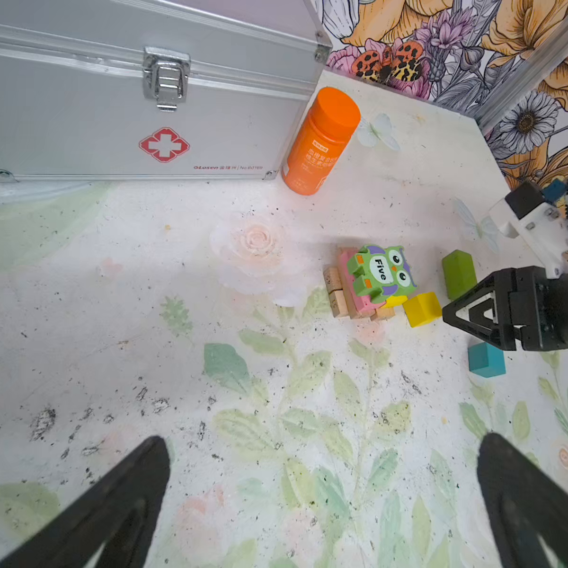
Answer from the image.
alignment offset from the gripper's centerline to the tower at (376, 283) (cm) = right by 5.2, down by 6.0
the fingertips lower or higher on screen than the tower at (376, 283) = lower
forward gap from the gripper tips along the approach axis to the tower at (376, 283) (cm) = 21.3
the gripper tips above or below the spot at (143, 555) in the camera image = above
